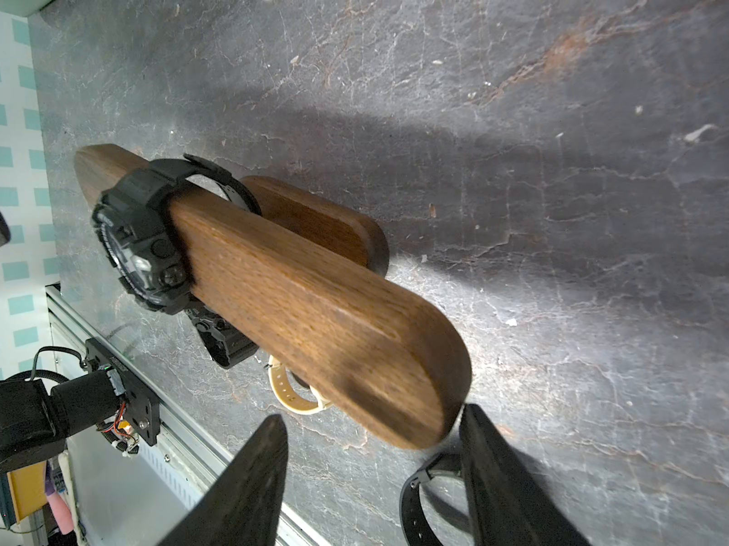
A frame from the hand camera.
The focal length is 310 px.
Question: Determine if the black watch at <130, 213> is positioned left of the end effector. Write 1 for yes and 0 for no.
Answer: 1

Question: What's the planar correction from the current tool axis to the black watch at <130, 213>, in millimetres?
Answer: 101 left, 48 up

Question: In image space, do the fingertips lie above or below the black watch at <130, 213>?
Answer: below

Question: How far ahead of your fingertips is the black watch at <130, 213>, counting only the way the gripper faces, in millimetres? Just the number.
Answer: 61

